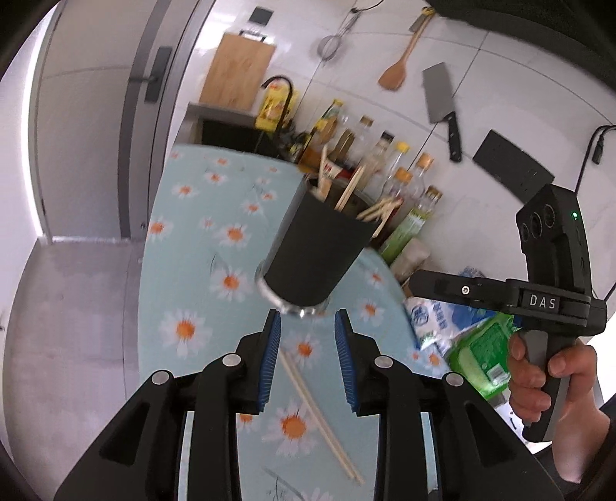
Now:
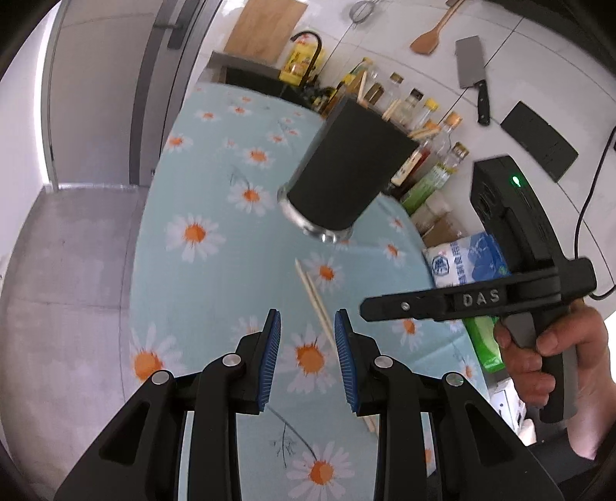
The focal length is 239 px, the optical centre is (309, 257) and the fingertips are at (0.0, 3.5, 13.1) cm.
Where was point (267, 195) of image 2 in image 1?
[245, 279]
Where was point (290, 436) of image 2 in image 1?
[282, 487]
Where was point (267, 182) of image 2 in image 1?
[245, 262]
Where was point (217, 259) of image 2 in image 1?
[207, 350]
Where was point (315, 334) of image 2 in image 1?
[297, 406]
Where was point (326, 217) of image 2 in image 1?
[301, 295]
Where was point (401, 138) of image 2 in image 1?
[359, 224]
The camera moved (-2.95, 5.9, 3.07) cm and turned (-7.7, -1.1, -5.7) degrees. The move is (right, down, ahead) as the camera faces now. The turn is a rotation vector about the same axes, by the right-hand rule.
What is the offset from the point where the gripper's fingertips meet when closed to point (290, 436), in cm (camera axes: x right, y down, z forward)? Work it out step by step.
Match in image 1: (282, 487)
Lens distortion: too large to triangulate
Depth ≈ 14.6 cm
Right of the camera ≈ -1.5 cm
Down from the camera ≈ 13.8 cm
From the fingertips = (right, down, depth) - fingertips = (-1.5, 13.8, 14.6) - (0.0, 3.5, 13.1) = (-1.5, 10.3, 1.5) cm
Between the fingers? no
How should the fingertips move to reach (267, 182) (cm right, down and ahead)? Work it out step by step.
Match in image 1: (245, 262)
Lens distortion: too large to triangulate
Depth ≈ 32.3 cm
Right of the camera ≈ -5.9 cm
Down from the camera ≈ -10.7 cm
From the fingertips = (right, down, depth) - fingertips = (-5.9, -10.7, 32.3) - (0.0, 3.5, 13.1) = (-5.9, -14.2, 19.2) cm
Between the fingers? no
